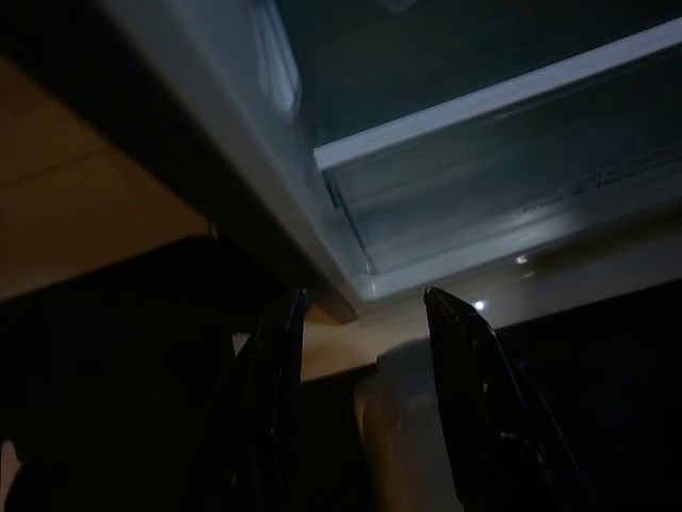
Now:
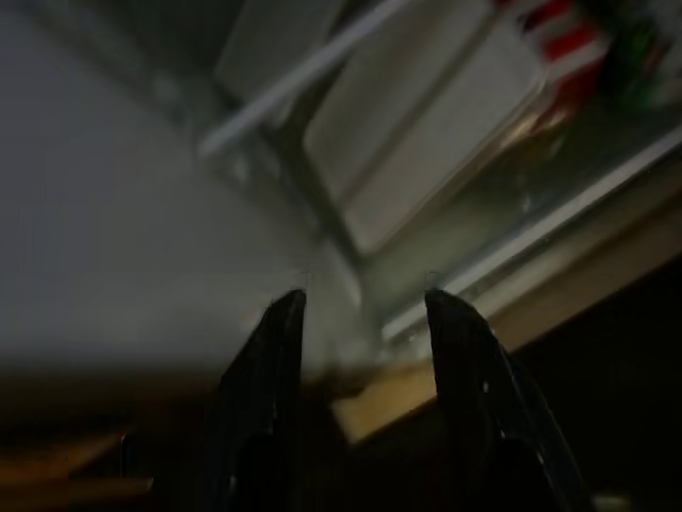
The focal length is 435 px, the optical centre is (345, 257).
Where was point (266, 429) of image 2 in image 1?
on the gripper
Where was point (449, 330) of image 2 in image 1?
on the gripper
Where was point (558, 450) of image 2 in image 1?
on the gripper
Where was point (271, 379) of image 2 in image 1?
on the gripper
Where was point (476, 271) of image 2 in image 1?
[497, 91]
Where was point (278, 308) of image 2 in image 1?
on the gripper
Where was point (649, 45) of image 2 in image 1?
out of view
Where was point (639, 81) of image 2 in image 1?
out of view
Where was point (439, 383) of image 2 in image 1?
on the gripper
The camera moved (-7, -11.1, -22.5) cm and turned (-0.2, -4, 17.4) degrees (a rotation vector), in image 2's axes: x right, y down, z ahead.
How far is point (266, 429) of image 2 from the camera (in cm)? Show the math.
In image 1: it moves with the camera, so can't triangulate
Depth ≈ 6.7 cm
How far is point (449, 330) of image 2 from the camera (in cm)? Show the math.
In image 1: it moves with the camera, so can't triangulate
Depth ≈ 9.2 cm
